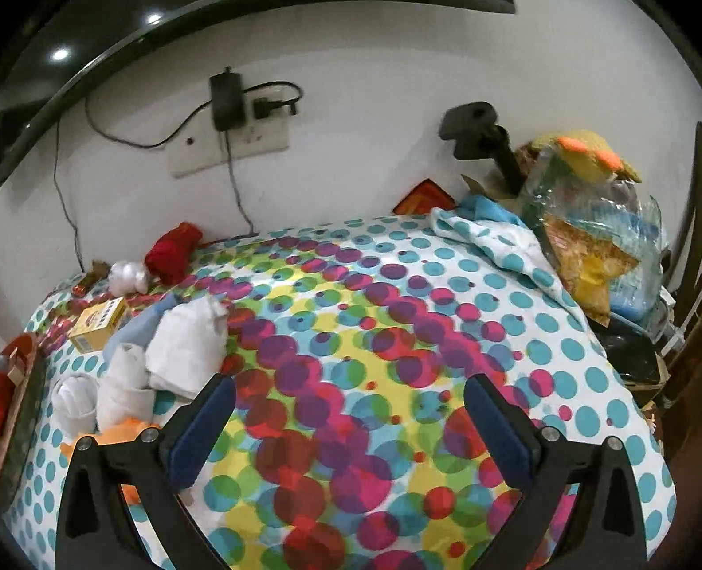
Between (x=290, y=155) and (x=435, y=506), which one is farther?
(x=290, y=155)

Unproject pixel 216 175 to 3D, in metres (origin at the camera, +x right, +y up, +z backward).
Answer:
(-0.181, 0.150, -0.316)

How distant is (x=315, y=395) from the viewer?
0.541 feet

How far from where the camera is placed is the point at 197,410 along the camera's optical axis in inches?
3.02

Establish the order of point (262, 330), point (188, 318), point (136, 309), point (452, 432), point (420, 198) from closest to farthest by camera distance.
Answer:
1. point (452, 432)
2. point (188, 318)
3. point (262, 330)
4. point (136, 309)
5. point (420, 198)

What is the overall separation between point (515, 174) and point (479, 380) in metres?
0.337

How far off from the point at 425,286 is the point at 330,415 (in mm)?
146

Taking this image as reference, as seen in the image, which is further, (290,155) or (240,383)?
(290,155)

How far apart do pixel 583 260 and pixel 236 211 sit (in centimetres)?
42.8

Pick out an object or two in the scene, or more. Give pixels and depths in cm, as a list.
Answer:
- red cloth (173, 251): 28.0 cm
- black stand (479, 129): 24.2 cm
- wall socket (235, 141): 29.0 cm

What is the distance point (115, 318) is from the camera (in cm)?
20.9

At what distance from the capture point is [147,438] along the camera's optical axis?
0.190ft

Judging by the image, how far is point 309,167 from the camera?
1.091 feet

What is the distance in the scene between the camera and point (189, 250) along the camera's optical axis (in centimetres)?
31.7

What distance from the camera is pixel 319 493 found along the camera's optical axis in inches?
4.39

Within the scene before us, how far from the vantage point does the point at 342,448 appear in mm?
134

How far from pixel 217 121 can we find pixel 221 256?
0.572 feet

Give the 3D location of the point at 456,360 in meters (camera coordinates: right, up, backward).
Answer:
(0.074, -0.052, -0.175)
